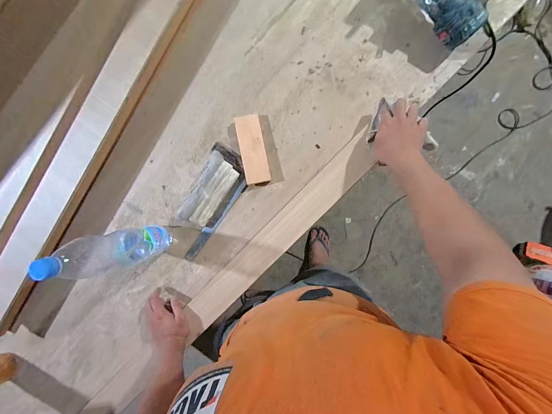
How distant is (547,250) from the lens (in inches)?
49.40

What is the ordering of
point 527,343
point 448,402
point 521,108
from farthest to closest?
point 521,108 → point 527,343 → point 448,402

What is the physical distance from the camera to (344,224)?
1.47 m

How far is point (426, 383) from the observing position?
21.1 cm

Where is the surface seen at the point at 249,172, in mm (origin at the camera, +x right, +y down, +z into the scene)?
(-68, -89, 651)

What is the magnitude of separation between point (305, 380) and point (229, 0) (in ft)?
2.71

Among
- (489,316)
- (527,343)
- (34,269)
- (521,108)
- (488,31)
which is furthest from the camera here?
(521,108)

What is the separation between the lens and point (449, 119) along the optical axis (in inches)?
52.68

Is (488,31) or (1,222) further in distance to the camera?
(1,222)

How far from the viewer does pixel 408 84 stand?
620 mm

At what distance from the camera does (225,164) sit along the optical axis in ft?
2.15

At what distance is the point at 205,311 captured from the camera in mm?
649

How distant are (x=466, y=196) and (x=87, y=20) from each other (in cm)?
179.4

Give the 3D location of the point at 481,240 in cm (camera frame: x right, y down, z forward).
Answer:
(28.9, 4.7, 35.9)

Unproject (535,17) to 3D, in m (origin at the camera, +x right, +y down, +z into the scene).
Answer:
(1.323, -0.966, 1.299)

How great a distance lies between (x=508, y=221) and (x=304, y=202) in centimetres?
139.8

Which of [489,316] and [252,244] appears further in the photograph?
[252,244]

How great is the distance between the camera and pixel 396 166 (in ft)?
1.63

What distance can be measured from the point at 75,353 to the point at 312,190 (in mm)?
872

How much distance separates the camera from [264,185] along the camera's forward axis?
2.187ft

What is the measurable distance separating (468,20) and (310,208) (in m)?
0.51

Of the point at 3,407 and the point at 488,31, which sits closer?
the point at 488,31

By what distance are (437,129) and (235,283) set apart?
1.34m
